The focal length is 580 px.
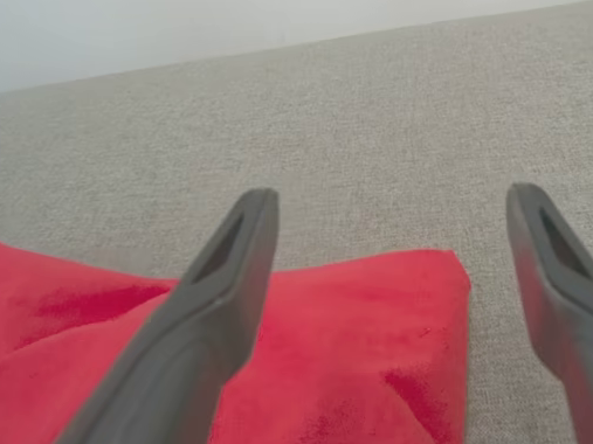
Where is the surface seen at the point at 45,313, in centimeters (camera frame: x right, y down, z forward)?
(-8.6, 3.2, 22.4)

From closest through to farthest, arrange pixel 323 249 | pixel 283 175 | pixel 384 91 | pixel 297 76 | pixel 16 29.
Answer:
pixel 323 249 → pixel 283 175 → pixel 384 91 → pixel 297 76 → pixel 16 29

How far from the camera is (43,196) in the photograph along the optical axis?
1.102 feet

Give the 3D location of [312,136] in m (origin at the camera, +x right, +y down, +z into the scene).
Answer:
(0.010, -0.047, 0.317)

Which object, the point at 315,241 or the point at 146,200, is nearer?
the point at 315,241

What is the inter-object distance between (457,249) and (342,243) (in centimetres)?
5.0

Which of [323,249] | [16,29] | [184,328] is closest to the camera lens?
[184,328]

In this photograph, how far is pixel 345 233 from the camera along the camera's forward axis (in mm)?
254

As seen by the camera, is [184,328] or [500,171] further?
[500,171]

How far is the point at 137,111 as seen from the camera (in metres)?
0.391

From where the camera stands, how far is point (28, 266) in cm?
23.5

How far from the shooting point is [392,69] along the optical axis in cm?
36.0

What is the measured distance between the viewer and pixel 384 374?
16.6cm

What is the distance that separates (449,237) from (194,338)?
0.171 m

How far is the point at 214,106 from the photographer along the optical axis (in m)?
0.372

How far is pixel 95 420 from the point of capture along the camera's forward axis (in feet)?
0.234

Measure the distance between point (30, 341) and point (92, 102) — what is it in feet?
0.805

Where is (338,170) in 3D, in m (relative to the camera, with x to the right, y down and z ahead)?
(0.021, -0.026, 0.287)

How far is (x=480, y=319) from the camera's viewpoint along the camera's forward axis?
204mm

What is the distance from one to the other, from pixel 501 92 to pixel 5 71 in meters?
0.585

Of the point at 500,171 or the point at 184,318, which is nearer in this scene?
the point at 184,318

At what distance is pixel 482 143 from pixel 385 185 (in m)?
0.055

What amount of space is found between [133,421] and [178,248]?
0.207m
